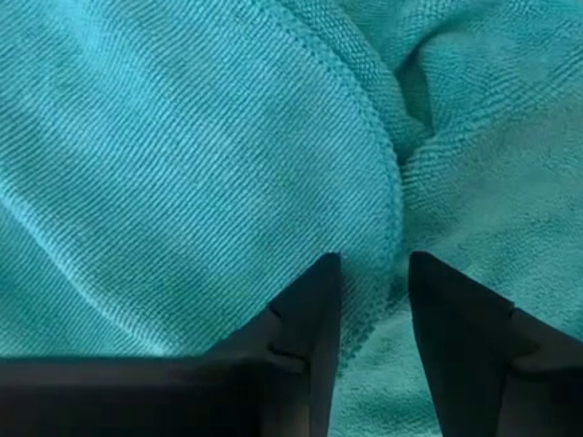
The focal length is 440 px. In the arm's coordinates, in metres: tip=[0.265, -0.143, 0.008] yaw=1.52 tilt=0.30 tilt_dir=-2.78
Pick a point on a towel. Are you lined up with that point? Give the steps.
Towel: pixel (375, 209)
Where the gripper would land: (380, 275)
Gap right in the picture ≈ -0.001 m
Gap up in the picture ≈ 0.017 m
Picture right, in the arm's axes = (cos(yaw), sin(yaw)) = (cos(1.52), sin(1.52)) = (0.051, 0.999)
Picture up, in the arm's axes = (-sin(yaw), cos(yaw)) = (-0.999, 0.051)
Move = gap right * picture right + gap up * picture up = -0.001 * (0.051, 0.999) + 0.017 * (-0.999, 0.051) = (-0.017, 0.000) m
Goal = tip + move = (0.265, -0.143) + (-0.017, 0.000) = (0.248, -0.143) m
Length of the move = sqrt((-0.017)^2 + 0.000^2) = 0.017 m
Lined up (within 0.02 m)? 0.017 < 0.02, so yes
